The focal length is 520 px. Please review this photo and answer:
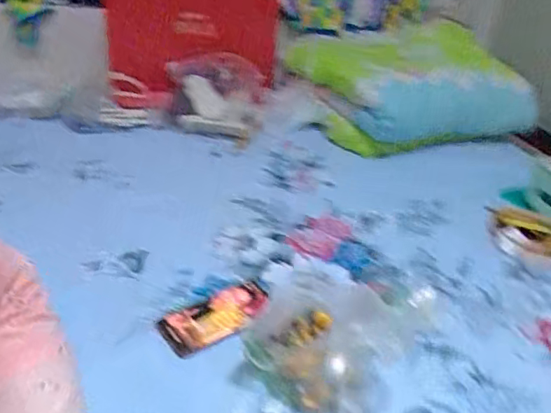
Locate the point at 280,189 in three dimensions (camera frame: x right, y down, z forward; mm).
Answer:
(11, -36, 1098)

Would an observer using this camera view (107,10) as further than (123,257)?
Yes

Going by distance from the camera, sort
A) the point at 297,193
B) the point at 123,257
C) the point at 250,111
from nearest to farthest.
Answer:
1. the point at 123,257
2. the point at 297,193
3. the point at 250,111

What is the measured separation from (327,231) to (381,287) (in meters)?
0.181

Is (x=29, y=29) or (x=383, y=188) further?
(x=29, y=29)

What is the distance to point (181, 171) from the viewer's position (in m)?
1.176

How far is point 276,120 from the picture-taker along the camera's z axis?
145.6cm

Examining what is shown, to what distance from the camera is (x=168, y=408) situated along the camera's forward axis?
0.629 m

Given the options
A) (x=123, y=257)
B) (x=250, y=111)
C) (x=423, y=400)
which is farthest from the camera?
(x=250, y=111)

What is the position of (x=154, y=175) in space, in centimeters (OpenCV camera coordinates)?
(-26.7, -6.9, 116.1)

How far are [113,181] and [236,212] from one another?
0.906ft

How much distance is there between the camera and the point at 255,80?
145.8 centimetres

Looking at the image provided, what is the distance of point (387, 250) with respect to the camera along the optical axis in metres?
0.934

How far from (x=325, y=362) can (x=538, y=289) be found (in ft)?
1.490

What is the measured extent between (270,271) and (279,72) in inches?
32.85

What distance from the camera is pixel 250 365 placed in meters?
0.652

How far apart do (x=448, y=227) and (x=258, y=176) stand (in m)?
0.423

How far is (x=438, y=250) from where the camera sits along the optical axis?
0.936m

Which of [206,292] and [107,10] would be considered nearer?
[206,292]

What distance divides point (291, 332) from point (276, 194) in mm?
418

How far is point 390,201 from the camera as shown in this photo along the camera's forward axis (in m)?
1.064

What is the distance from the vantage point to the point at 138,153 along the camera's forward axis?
3.984ft

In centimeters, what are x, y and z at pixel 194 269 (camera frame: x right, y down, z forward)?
(-12.8, 10.1, 83.8)
